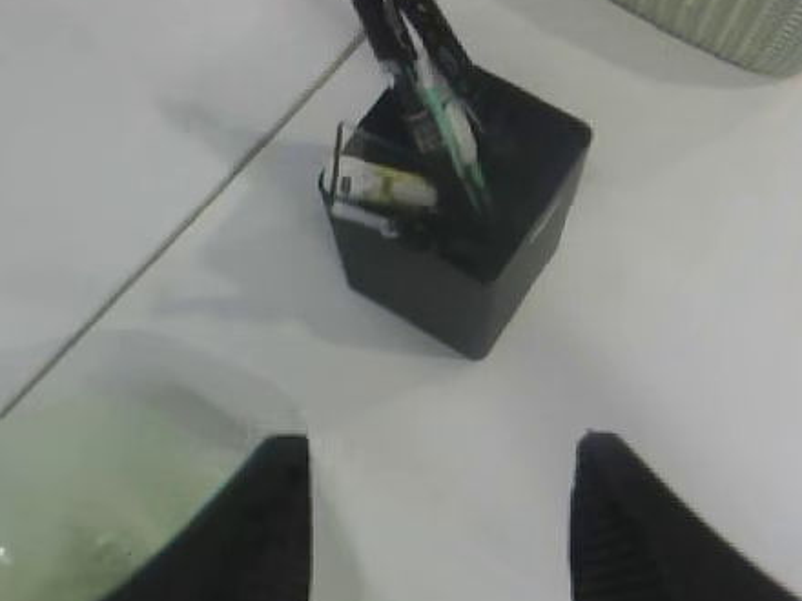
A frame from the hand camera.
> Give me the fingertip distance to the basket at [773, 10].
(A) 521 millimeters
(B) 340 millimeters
B
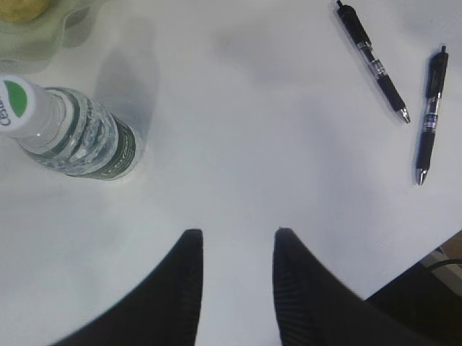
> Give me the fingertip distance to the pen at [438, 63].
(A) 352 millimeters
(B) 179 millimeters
A
